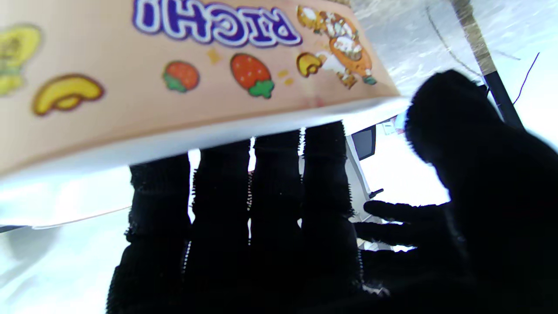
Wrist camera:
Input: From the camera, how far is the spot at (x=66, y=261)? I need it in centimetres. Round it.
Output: I'd estimate 51 cm.
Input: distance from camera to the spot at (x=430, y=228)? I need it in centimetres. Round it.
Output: It's 22 cm away.
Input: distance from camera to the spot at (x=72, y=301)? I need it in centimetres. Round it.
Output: I'd estimate 49 cm.
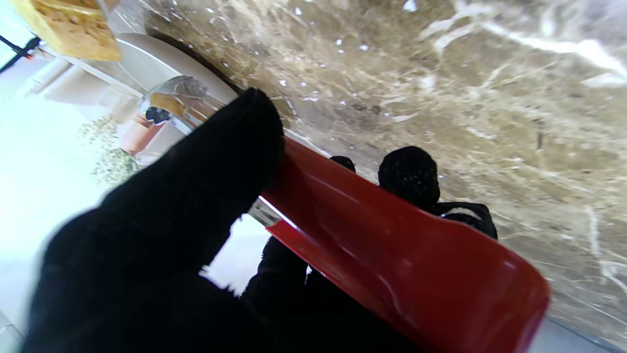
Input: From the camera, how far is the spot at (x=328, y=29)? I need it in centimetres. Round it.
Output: I'd estimate 17 cm.
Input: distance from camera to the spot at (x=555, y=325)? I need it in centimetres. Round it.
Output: It's 51 cm away.
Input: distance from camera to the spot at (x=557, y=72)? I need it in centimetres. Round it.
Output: I'd estimate 12 cm.
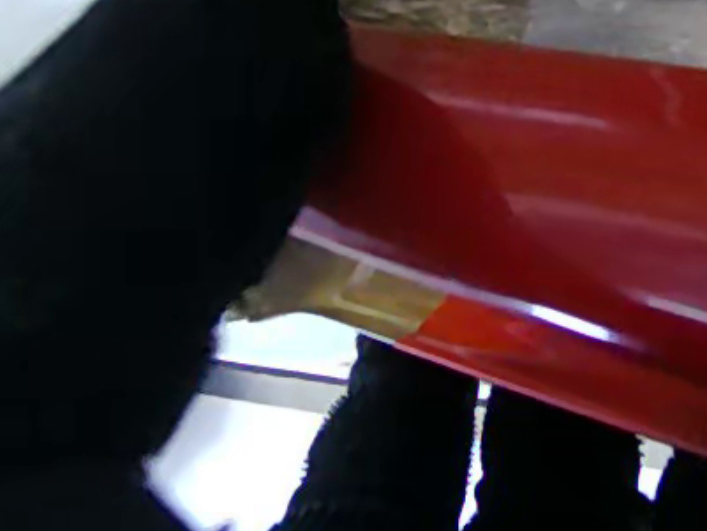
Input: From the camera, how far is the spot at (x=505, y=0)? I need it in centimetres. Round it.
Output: I'd estimate 18 cm.
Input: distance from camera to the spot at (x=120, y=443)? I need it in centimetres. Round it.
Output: It's 7 cm away.
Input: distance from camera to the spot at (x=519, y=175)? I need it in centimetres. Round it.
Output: I'd estimate 9 cm.
